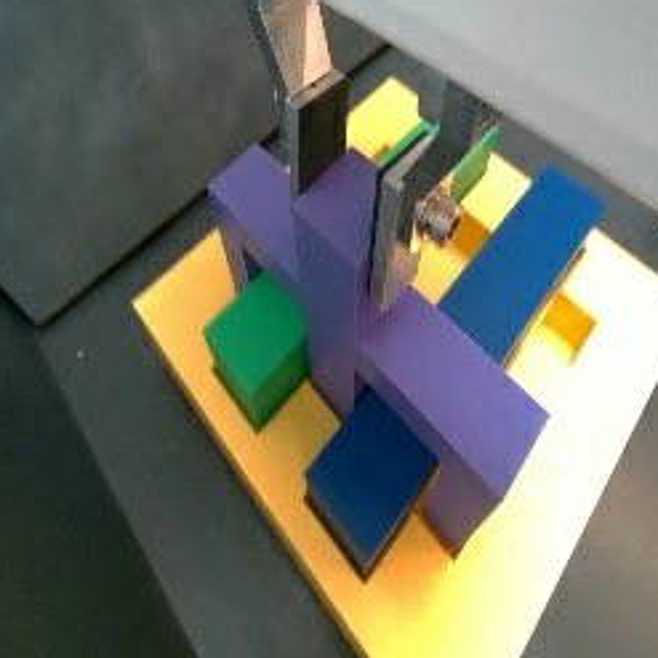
**I want to know how far the surface at (518, 169) is from the camera. (in mm)**
362 millimetres

**Given 160 millimetres, is the surface at (635, 267) nearer the camera than that? Yes or no?**
No

**Distance from camera to the surface at (198, 113): does it exceed 500 millimetres? Yes or no?**
No

**please estimate depth for the surface at (491, 520)
(in mm)**
190 millimetres

**What is the Euclidean distance between the surface at (635, 267) and the surface at (115, 355), in mm?**
337 millimetres

**Taking depth into account, what's the distance between the surface at (110, 6) and the surface at (491, 520), in mm?**
351 millimetres

**depth of the surface at (110, 6)
(in mm)**
297 millimetres

**Could you figure out which of the surface at (355, 75) and the surface at (115, 355) is farther away?**
The surface at (355, 75)

